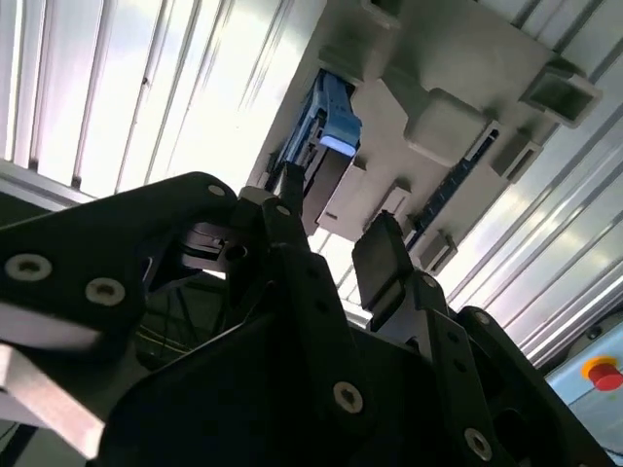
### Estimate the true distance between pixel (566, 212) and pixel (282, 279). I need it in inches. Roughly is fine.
15 inches

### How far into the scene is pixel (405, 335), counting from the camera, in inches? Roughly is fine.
4 inches

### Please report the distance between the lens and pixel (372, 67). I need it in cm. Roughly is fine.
30 centimetres

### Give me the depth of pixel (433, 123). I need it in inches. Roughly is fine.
7 inches

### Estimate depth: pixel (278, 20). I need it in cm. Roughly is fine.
29 centimetres

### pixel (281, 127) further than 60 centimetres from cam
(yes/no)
no

